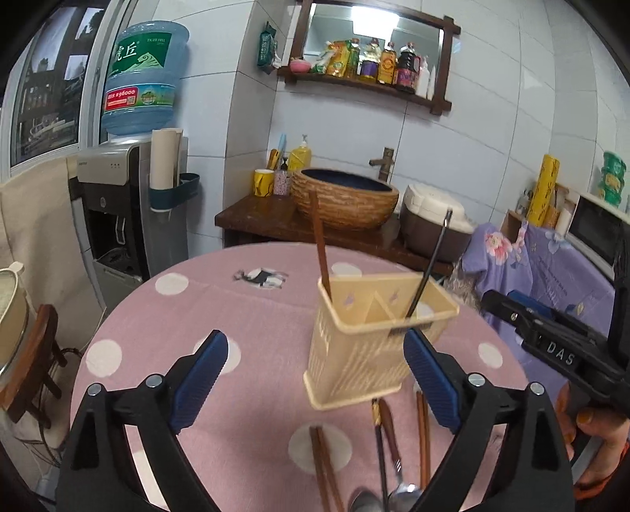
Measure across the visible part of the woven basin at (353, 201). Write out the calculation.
Physical span ≈ 34.1 cm
Edge pixels: (291, 189), (393, 210)
Apparent span = √((393 − 291)² + (210 − 189)²) = 104 px
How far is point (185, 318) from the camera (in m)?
0.345
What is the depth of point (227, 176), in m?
0.751
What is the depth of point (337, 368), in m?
0.211
